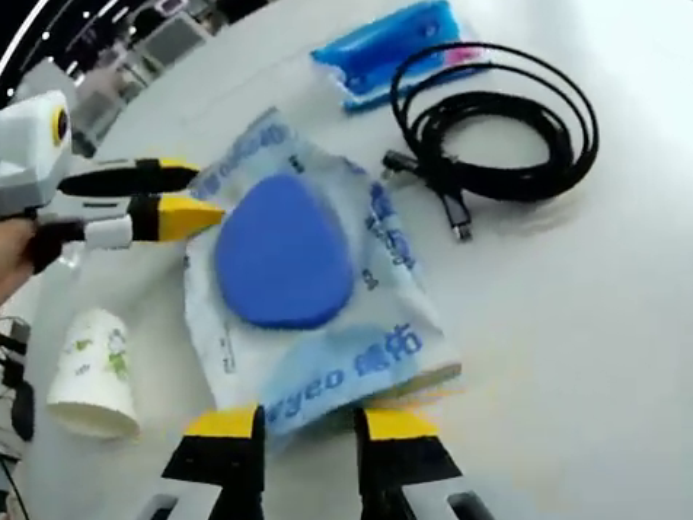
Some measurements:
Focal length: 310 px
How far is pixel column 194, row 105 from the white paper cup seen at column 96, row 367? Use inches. roughly 15.6 in
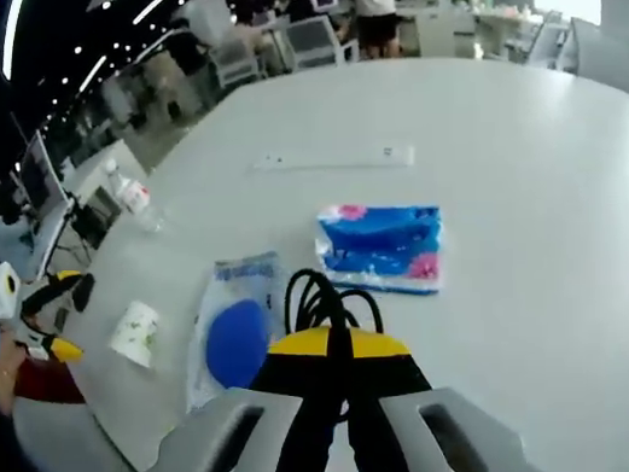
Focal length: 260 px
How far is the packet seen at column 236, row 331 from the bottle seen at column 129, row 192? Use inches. roughly 13.0 in
